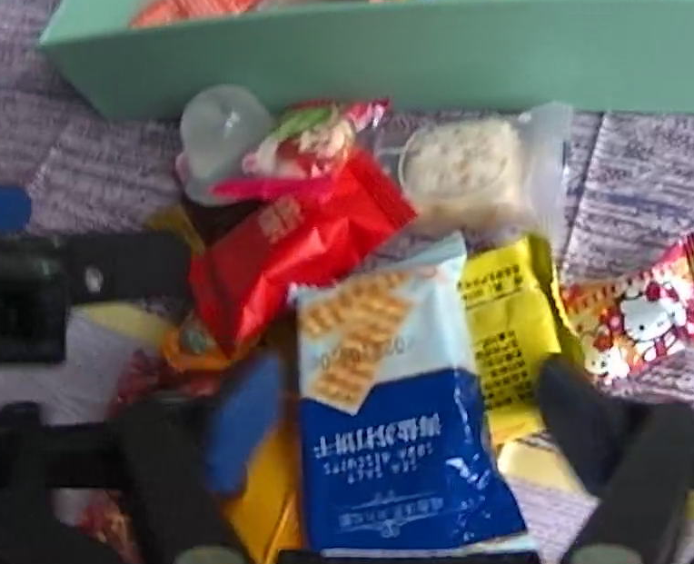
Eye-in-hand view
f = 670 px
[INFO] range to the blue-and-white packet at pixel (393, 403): 16 cm
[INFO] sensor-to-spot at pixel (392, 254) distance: 20 cm
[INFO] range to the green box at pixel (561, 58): 20 cm
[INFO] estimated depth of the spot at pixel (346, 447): 16 cm
